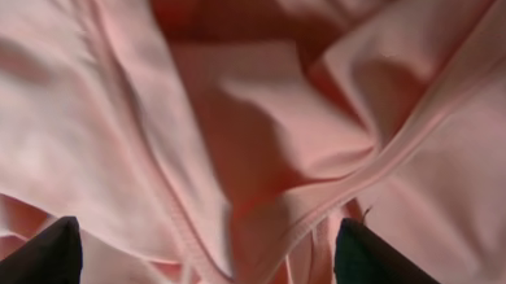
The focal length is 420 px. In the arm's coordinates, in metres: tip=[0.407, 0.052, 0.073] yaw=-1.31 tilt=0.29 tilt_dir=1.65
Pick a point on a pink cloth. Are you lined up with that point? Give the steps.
Pink cloth: pixel (228, 83)
Spot straight below the gripper: (242, 171)
Error right in the picture ≈ -0.007 m
Error up in the picture ≈ 0.025 m
Picture right, in the arm's axes = (cos(yaw), sin(yaw)) = (cos(-1.31), sin(-1.31)) = (0.258, -0.966)
Picture up, in the arm's axes = (-sin(yaw), cos(yaw)) = (0.966, 0.258)
Move = error right × picture right + error up × picture up = -0.007 × (0.258, -0.966) + 0.025 × (0.966, 0.258) = (0.022, 0.013) m
New position = tip + move = (0.407, 0.052) + (0.022, 0.013) = (0.429, 0.065) m
Distance to move = √(0.022² + 0.013²) = 0.026 m
Lined up (within 0.02 m)? 0.026 ≥ 0.02, so no
